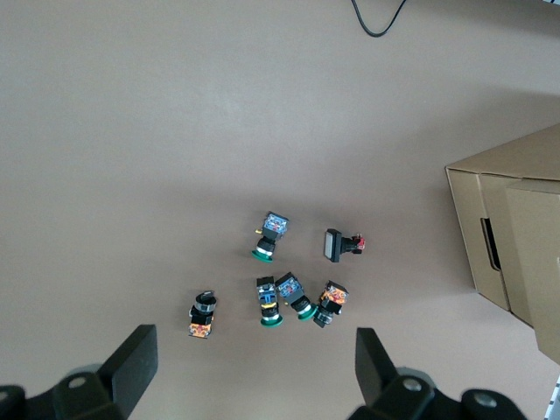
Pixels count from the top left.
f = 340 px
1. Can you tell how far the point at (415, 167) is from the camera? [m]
0.57 m
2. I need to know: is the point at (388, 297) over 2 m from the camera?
no
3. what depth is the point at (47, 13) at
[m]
0.49 m
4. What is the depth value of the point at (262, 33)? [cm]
51 cm
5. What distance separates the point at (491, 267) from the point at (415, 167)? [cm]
20 cm
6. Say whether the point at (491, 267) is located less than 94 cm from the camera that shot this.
yes
